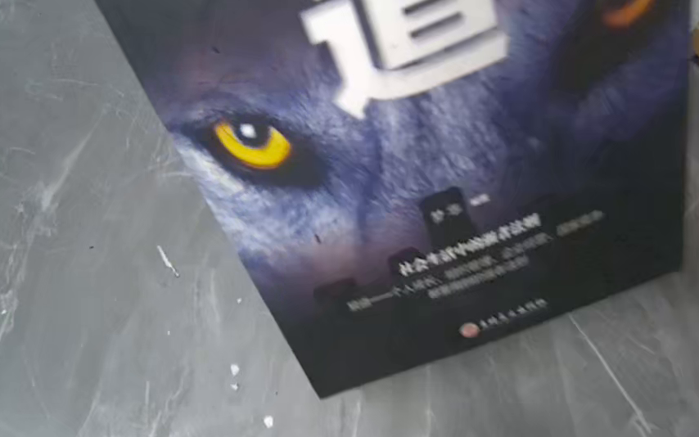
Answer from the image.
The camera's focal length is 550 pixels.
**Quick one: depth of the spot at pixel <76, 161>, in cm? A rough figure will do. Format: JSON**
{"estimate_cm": 30}

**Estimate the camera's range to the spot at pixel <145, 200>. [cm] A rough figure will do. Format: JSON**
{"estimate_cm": 29}

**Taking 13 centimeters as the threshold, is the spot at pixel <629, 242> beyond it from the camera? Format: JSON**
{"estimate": true}

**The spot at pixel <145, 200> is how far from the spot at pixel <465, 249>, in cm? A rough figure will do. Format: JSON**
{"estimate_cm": 18}

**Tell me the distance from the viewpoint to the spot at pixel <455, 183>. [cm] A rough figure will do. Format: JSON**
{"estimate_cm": 17}

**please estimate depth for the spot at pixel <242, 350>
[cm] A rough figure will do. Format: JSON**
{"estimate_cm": 25}

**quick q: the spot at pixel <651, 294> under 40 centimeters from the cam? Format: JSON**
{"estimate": true}

